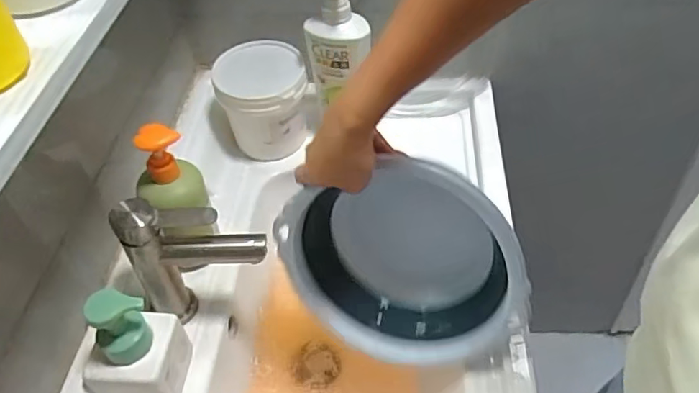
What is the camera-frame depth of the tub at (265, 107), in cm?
79.6
